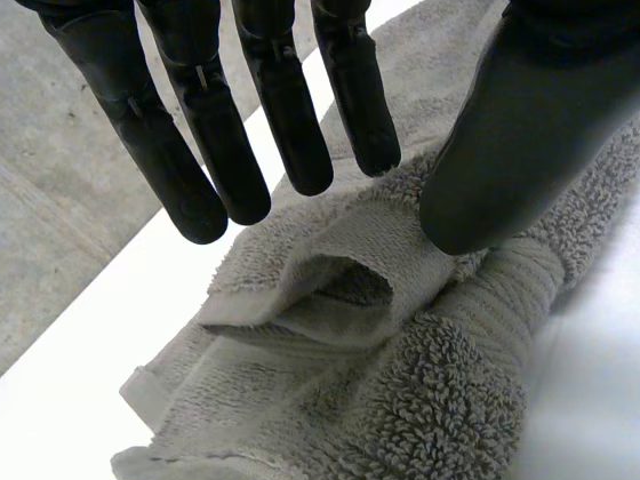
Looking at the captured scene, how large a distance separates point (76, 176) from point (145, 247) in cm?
12.8

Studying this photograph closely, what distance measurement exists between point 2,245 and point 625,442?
1.879 ft

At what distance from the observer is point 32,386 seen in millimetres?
413

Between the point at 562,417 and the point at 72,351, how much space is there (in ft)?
1.345

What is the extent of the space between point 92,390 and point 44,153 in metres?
0.319

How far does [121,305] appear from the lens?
1.406 feet

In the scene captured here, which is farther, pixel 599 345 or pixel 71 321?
pixel 71 321

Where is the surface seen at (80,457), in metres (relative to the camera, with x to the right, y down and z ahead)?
(-0.151, 0.137, 0.284)

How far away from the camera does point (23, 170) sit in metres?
0.509

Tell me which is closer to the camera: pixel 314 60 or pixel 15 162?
pixel 15 162

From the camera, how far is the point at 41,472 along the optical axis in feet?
0.970

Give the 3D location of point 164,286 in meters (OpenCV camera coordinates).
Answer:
(-0.141, 0.042, 0.408)

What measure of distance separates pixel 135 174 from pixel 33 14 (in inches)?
8.14

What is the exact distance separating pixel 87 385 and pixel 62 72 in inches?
15.20

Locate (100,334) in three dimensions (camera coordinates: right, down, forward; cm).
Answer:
(-19.9, 8.5, 40.8)

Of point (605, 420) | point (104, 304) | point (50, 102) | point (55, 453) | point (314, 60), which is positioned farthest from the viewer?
point (314, 60)

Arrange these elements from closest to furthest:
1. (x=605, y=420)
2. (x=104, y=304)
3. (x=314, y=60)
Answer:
(x=605, y=420) → (x=104, y=304) → (x=314, y=60)

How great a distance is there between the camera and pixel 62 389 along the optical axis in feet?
1.217

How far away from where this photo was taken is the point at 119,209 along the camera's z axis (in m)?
0.574

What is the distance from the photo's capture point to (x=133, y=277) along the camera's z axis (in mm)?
469

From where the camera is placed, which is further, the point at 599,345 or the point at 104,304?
the point at 104,304

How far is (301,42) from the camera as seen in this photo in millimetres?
766

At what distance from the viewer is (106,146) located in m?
0.566
